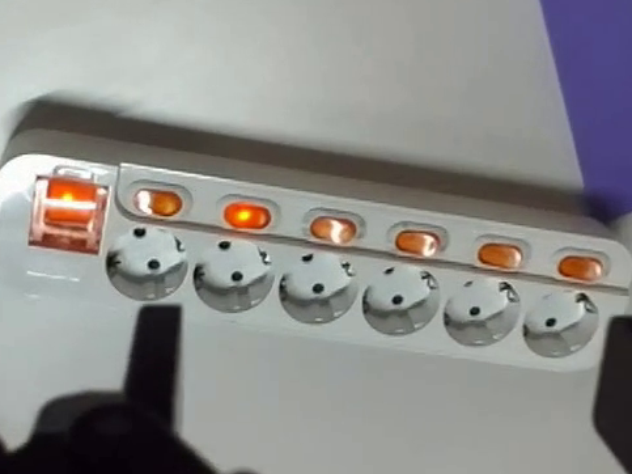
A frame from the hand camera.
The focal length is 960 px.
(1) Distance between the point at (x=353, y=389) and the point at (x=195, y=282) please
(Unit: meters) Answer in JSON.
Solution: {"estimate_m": 0.128}
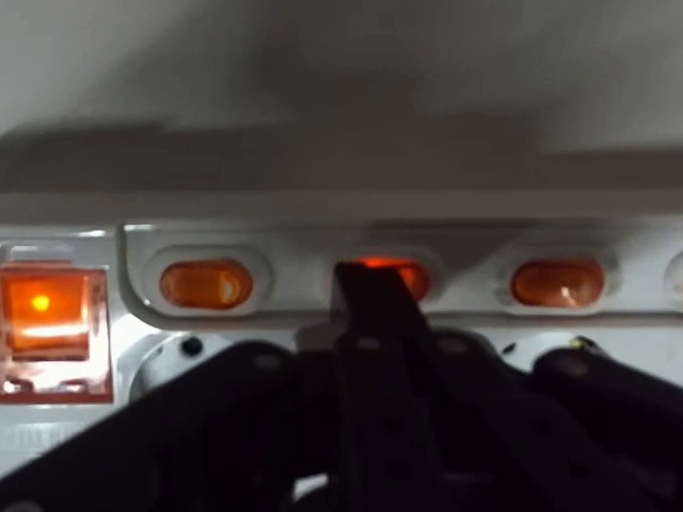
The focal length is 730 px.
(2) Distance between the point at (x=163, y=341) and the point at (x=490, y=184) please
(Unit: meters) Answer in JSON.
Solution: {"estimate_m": 0.102}
